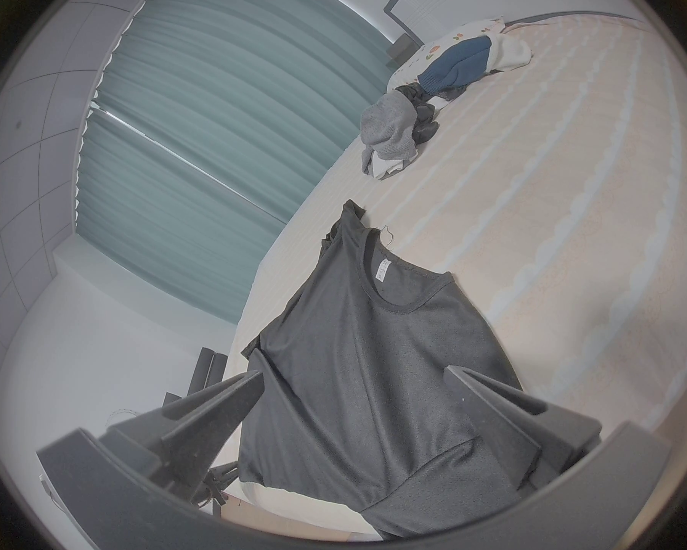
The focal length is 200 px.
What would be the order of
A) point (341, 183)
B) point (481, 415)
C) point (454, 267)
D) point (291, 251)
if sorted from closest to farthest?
point (481, 415) < point (454, 267) < point (341, 183) < point (291, 251)

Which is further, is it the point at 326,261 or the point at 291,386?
the point at 326,261

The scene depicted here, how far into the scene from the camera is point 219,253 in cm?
179.6

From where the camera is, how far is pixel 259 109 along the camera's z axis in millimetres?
1110

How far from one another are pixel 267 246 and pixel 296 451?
181.4 cm

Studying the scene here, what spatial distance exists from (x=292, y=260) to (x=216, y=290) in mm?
1889

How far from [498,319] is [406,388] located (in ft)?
0.33

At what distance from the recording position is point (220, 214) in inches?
61.41

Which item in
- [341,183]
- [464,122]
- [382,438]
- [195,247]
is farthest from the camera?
[195,247]

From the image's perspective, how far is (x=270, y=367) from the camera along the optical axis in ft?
1.31

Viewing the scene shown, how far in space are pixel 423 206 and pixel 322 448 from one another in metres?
0.35

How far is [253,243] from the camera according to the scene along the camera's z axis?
1783 mm

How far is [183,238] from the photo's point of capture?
1631 mm

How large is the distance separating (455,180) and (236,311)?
8.741 ft

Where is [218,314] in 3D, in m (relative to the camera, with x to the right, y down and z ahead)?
(-1.640, 0.510, 2.304)

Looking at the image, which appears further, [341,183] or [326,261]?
[341,183]

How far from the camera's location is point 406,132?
0.33 m

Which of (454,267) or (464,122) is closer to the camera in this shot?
(454,267)

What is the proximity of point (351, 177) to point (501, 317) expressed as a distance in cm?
65.3

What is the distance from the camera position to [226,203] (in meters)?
1.51

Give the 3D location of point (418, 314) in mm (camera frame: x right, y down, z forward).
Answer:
(77, 40, 193)

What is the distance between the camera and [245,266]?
192.8 centimetres

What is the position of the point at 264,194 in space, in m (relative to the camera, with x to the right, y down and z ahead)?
(-0.668, -0.673, 1.520)
